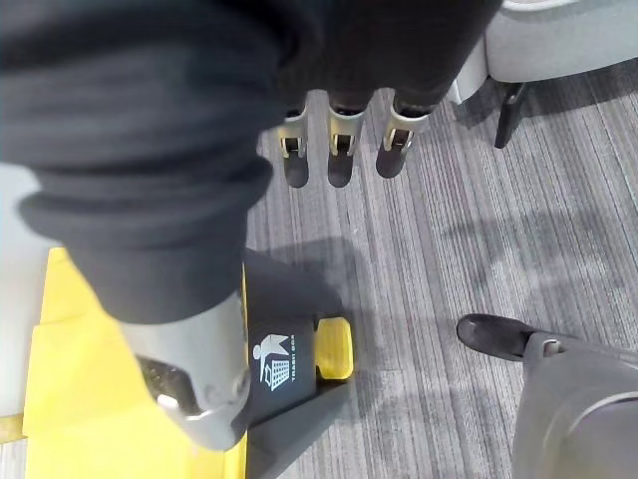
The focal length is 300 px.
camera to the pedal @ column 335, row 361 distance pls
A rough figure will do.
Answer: Approximately 602 mm.
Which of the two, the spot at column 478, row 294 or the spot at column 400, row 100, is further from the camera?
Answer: The spot at column 478, row 294.
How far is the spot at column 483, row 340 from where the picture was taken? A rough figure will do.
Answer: Approximately 519 mm.
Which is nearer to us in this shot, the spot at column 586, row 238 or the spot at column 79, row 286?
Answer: The spot at column 79, row 286.
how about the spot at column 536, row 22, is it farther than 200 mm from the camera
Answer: Yes.
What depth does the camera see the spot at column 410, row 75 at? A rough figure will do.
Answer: Approximately 67 mm.
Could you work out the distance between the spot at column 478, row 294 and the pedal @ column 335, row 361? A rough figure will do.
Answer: Approximately 299 mm.
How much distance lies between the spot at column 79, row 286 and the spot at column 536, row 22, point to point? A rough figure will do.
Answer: Approximately 592 mm.
